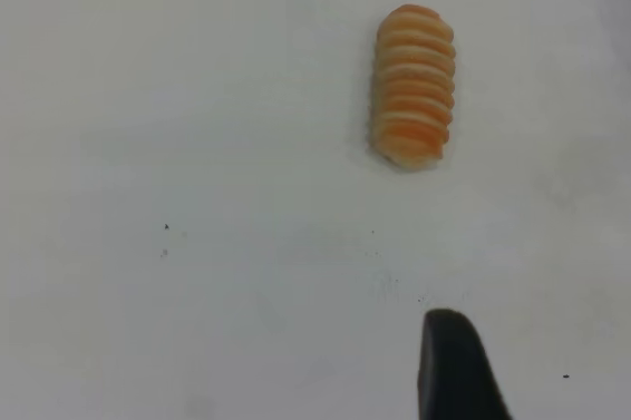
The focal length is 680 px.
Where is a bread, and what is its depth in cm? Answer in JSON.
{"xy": [414, 69], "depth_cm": 53.7}
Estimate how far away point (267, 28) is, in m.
0.608
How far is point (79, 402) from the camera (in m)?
0.452
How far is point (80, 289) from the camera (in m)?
0.490
